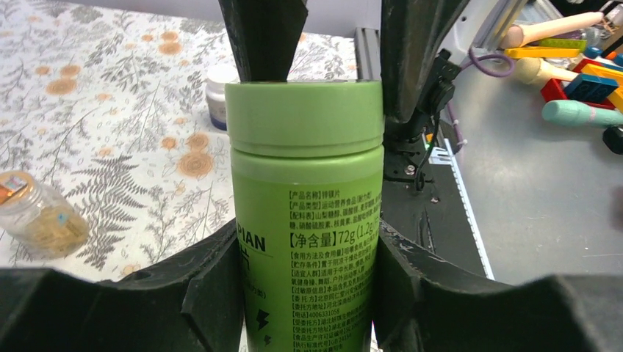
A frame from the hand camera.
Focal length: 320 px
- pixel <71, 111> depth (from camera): 45.4 centimetres
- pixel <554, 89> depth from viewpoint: 58.5 centimetres
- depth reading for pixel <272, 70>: 11.9 centimetres
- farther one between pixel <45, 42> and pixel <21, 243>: pixel <45, 42>
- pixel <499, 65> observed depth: 61.2 centimetres
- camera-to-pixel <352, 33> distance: 69.9 centimetres
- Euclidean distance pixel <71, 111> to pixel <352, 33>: 55.1 centimetres
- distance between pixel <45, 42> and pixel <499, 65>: 82.9 centimetres
